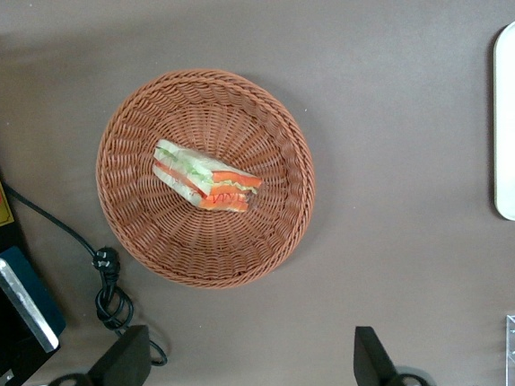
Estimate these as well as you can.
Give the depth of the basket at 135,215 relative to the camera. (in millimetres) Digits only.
504

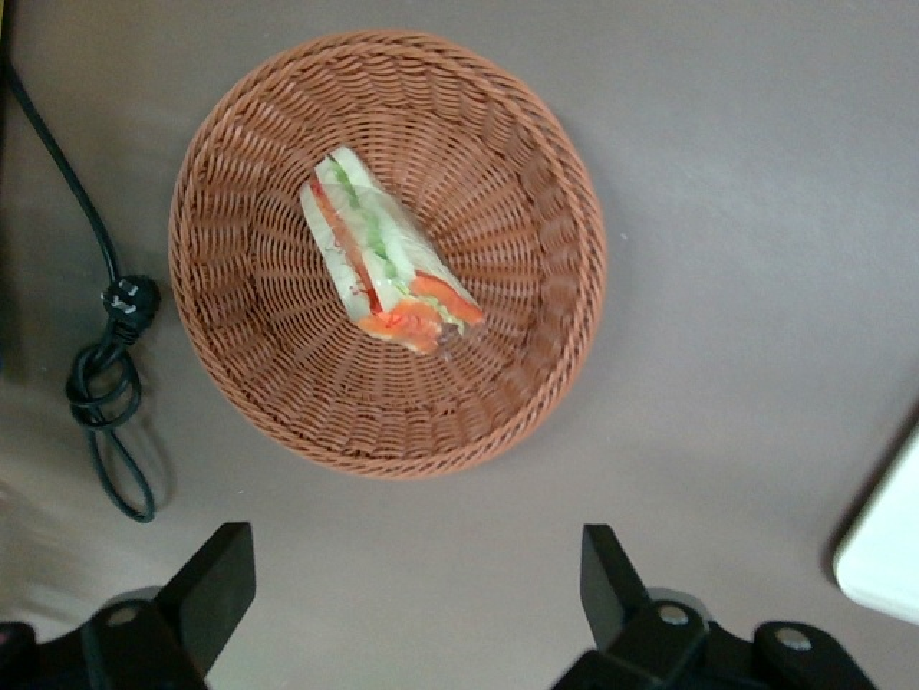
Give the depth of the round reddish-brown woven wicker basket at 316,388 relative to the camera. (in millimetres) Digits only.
438

